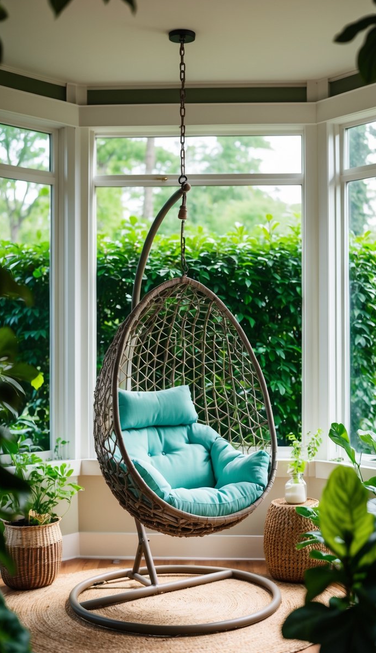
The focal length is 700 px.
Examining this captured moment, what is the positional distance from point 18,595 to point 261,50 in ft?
9.74

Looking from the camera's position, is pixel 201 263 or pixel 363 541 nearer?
pixel 363 541

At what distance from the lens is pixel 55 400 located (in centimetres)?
417

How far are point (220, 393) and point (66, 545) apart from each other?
1.25 metres

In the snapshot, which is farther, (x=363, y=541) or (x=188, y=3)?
(x=188, y=3)

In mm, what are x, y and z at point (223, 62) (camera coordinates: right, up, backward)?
(192, 1418, -3811)

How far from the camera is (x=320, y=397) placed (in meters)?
4.07

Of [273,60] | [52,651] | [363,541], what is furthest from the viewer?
[273,60]

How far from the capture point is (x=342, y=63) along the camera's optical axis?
3818 mm

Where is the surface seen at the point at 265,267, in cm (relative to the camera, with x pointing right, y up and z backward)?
(47, 35, -425)

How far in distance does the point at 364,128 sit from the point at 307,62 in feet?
1.70

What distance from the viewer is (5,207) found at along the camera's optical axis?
4.03m

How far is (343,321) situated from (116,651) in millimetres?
2262

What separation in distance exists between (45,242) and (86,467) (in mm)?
1346

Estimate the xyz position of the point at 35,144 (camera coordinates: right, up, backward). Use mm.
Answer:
(-892, 1068, -4157)

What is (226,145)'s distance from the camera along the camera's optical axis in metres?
4.28

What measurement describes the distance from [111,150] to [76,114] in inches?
11.5

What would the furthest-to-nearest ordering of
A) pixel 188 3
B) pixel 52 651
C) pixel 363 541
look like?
pixel 188 3
pixel 52 651
pixel 363 541

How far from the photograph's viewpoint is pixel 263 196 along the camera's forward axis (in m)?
4.27

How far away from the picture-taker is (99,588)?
3.38 meters

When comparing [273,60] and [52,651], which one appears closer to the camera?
[52,651]

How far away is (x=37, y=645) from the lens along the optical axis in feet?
8.84

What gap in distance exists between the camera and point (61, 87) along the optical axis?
419 cm
